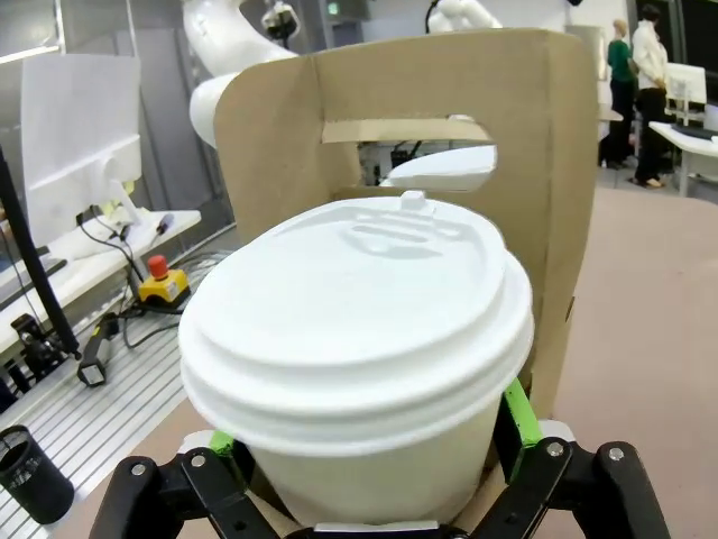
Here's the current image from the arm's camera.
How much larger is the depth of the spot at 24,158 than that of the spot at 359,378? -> Roughly 444mm.
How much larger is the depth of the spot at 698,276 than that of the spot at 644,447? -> Roughly 150mm.
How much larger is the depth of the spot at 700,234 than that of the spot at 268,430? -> Roughly 366mm.
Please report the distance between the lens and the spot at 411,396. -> It's about 68mm away.
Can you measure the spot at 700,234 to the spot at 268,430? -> It comes to 635mm.
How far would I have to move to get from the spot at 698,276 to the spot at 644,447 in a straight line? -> It's about 277mm.
